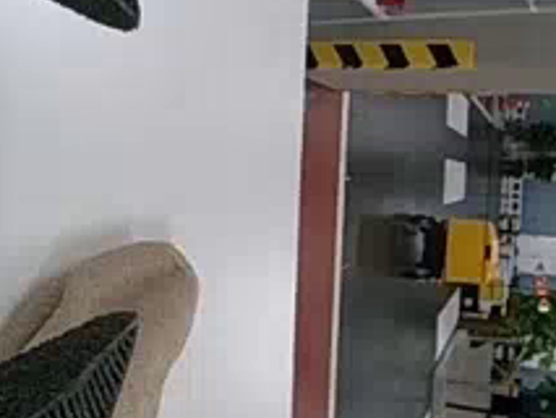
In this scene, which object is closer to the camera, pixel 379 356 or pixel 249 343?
pixel 249 343

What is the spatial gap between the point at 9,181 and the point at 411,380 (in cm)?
541.1

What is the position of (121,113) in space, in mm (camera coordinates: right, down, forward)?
(-95, -60, 364)

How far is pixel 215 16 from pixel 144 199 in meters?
0.159

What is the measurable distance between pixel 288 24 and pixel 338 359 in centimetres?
298.8

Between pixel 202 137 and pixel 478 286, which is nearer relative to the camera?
pixel 202 137

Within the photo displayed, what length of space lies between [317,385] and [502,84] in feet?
5.872

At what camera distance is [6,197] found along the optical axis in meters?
0.298

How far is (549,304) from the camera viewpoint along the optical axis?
8.642 meters

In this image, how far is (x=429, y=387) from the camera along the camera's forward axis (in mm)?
6163

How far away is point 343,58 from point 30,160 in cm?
202.9

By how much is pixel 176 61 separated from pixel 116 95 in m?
0.065

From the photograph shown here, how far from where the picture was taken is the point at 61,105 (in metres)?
0.322

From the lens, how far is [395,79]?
2.477 metres

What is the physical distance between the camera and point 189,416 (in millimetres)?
460

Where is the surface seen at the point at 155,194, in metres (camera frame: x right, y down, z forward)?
(-0.081, -0.010, 0.400)

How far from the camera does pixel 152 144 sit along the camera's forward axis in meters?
0.394

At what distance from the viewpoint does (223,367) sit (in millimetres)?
501

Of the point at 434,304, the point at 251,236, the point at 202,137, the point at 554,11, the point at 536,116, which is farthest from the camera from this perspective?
the point at 536,116

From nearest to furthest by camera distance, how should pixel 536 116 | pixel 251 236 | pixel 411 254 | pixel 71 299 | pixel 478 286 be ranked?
pixel 71 299
pixel 251 236
pixel 411 254
pixel 478 286
pixel 536 116

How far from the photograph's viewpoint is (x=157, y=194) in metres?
0.402

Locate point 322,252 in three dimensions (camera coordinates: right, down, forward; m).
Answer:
(0.241, 0.223, 2.979)

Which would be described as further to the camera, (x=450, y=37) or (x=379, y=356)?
(x=379, y=356)
